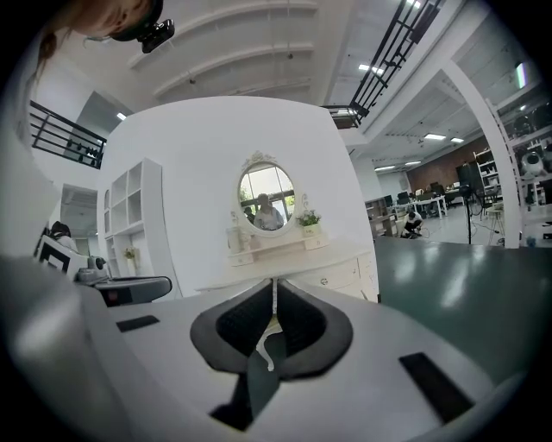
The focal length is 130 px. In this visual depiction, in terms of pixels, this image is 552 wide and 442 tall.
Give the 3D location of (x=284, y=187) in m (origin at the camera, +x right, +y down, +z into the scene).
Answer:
(0.063, -0.245, 1.042)

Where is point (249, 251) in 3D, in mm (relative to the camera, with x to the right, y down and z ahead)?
(-190, 239, 899)

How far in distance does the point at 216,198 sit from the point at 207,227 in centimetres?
25.5

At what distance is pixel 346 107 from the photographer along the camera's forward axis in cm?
278.7

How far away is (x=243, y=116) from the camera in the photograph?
42.65 inches

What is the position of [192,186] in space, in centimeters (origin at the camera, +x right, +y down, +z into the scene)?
(-76.4, -29.1, 105.8)

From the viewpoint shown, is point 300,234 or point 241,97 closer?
point 300,234

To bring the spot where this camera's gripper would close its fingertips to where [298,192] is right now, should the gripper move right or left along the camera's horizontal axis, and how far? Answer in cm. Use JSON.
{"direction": "right", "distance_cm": 18.1}

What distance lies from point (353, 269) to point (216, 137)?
1.49 m

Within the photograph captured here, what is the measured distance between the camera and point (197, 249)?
3.380 feet

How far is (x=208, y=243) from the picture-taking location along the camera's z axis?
1.02 meters

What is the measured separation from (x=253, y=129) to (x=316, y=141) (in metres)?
0.59

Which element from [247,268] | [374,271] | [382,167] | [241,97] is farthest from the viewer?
[382,167]

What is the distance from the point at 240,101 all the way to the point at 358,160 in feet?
13.82

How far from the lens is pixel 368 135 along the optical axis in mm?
2440

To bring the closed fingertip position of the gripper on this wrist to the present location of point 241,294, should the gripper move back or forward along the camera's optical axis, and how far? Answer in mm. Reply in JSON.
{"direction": "back", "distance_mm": 21}

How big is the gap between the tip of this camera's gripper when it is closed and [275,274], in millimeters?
564

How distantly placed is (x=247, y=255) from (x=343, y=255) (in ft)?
2.03

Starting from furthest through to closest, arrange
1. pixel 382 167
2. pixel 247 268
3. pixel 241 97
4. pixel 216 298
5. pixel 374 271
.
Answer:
pixel 382 167 → pixel 241 97 → pixel 374 271 → pixel 247 268 → pixel 216 298

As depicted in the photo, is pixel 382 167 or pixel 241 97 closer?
pixel 241 97

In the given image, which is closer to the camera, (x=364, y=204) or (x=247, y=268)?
(x=247, y=268)

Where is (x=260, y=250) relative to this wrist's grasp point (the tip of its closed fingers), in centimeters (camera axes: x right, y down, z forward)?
(-11.1, 18.3, 81.1)

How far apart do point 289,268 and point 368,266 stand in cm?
42.3

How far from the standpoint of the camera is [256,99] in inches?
43.69

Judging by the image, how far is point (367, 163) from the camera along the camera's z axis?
3798 millimetres

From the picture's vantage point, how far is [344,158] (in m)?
1.05

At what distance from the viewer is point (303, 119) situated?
107.3 centimetres
